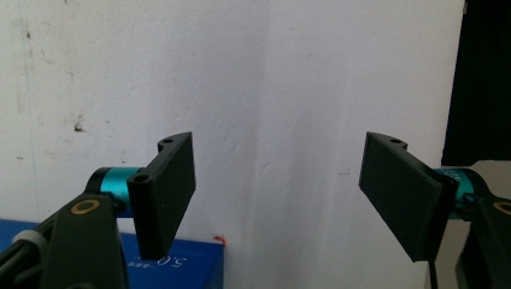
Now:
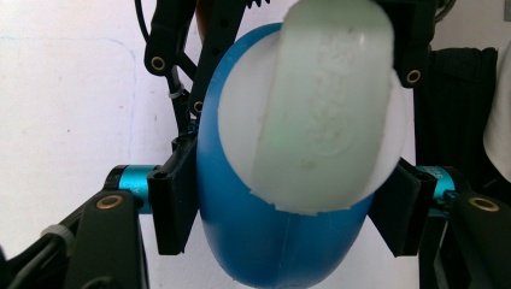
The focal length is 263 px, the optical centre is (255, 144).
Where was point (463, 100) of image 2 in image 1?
out of view
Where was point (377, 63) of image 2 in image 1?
out of view
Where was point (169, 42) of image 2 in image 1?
moved
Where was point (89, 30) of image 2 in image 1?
out of view
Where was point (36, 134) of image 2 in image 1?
out of view
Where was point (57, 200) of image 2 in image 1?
out of view
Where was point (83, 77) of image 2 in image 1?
out of view
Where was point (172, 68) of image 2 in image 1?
moved
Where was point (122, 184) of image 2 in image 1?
on the gripper
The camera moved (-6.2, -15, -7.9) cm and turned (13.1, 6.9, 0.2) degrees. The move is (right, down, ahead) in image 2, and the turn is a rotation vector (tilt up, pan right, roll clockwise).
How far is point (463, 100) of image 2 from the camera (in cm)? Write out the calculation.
Match in image 1: out of view, so can't triangulate
Depth: about 38.7 cm
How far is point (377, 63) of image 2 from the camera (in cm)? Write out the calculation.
Match in image 1: out of view, so can't triangulate
Depth: about 5.3 cm
